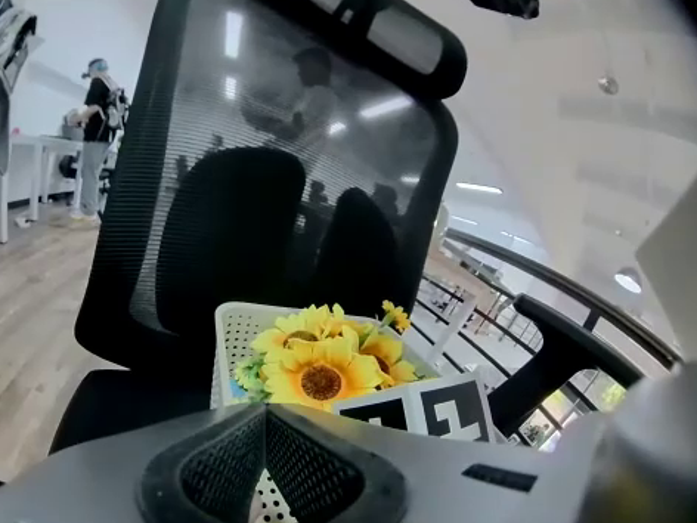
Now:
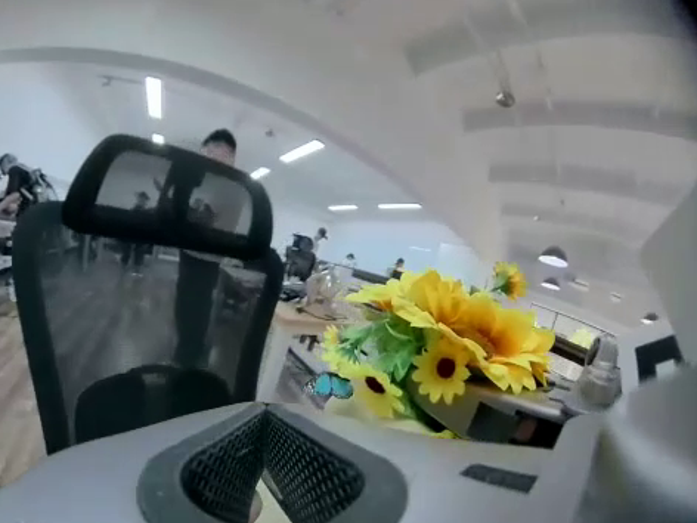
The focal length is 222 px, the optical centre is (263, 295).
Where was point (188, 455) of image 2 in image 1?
on the gripper
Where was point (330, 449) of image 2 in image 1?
on the gripper
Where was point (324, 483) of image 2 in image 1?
on the gripper
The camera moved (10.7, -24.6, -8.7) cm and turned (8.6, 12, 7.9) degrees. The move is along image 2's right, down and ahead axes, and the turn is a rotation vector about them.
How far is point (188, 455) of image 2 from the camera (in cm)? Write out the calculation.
Match in image 1: it moves with the camera, so can't triangulate
Estimated depth ~ 6.4 cm
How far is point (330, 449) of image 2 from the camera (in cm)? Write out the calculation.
Match in image 1: it moves with the camera, so can't triangulate
Estimated depth ~ 6.9 cm
